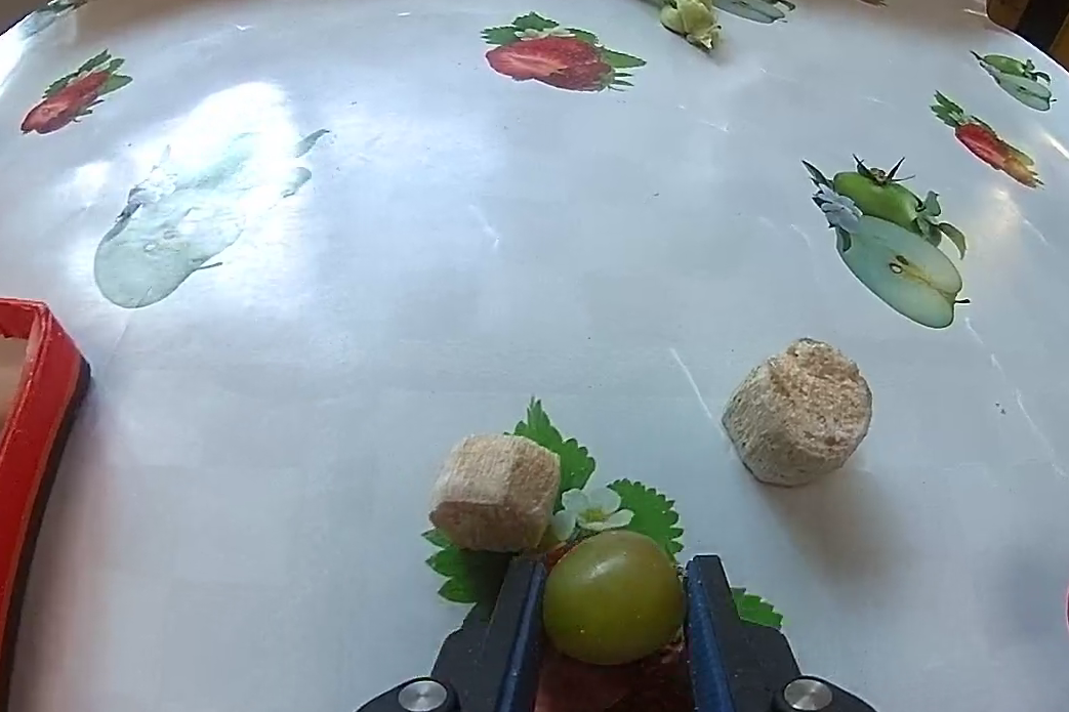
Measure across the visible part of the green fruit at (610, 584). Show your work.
Real size ≈ 2.6 cm
Edges: (606, 532), (618, 664)
Apparent size = sqrt((618 - 606)^2 + (664 - 532)^2) = 133 px
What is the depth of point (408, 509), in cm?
13.8
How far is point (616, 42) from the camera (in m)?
0.282
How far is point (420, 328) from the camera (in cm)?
16.5
